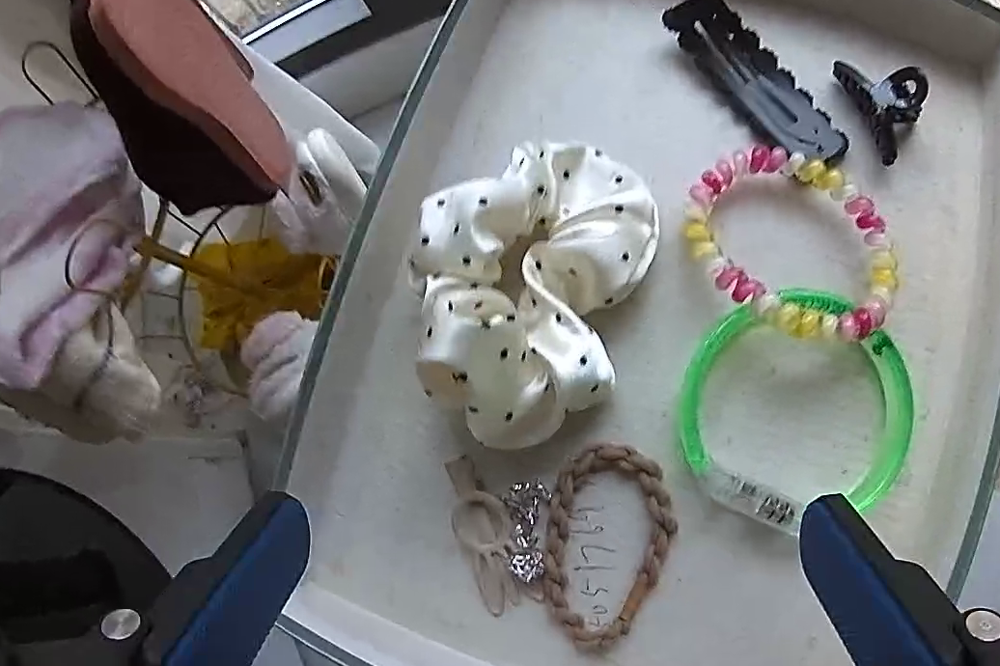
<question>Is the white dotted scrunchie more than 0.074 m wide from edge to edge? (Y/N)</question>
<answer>N</answer>
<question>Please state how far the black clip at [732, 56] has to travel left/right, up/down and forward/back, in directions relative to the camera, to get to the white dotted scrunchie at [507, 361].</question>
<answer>0.078 m to the left / 0.109 m down / 0.048 m back</answer>
